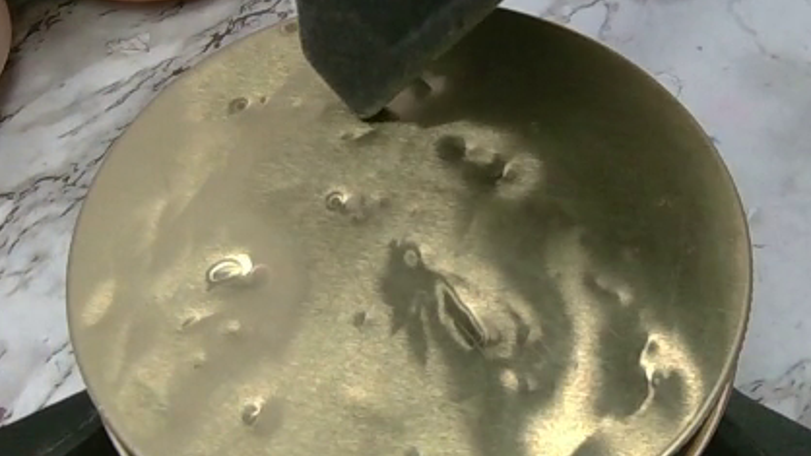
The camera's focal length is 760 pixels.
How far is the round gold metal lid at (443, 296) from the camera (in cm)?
8.6
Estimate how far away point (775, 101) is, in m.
0.188
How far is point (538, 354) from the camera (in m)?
0.082
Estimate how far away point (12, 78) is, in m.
0.194
